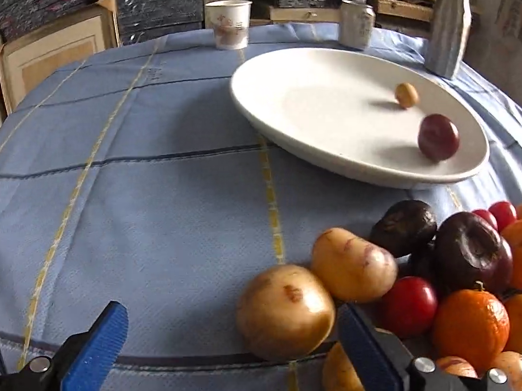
Question: After flipping this image so top swaps with bottom, is the maroon fruit at [439, 135] on the right or left?
Answer: Right

Question: Which way would a fan aimed from the round tan fruit at [284, 312] at the maroon fruit at [439, 135] push the air, left or right as seen by the camera?
Answer: Right

Question: In a camera coordinate system whose z axis points into the scene, would the maroon fruit at [439, 135] sit at a higher z than the round tan fruit at [284, 312]?
Answer: Yes

